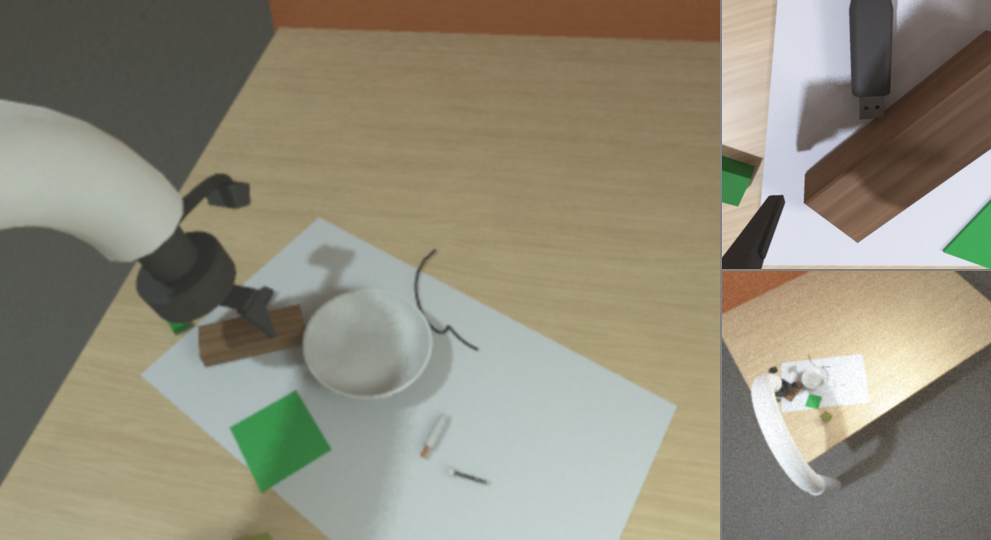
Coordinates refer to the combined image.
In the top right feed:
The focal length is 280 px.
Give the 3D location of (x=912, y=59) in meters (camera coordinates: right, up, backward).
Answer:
(0.026, 0.035, -0.129)

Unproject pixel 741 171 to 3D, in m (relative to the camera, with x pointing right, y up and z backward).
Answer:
(-0.055, -0.018, -0.137)

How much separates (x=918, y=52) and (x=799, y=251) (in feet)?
0.447

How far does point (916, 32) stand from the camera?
0.406ft

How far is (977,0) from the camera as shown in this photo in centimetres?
12.1

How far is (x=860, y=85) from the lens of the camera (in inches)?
4.76

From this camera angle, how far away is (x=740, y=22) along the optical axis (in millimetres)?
114

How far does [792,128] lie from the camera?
0.451ft

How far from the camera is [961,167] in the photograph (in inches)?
5.17

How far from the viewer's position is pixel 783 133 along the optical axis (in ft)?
0.452

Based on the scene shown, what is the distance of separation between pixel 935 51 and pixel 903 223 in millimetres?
108

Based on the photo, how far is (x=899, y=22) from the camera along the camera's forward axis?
0.121 m

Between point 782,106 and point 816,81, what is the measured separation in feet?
0.065

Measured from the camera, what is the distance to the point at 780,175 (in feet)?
0.489

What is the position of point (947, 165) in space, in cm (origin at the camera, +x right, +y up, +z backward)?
(4.2, -1.4, -12.9)
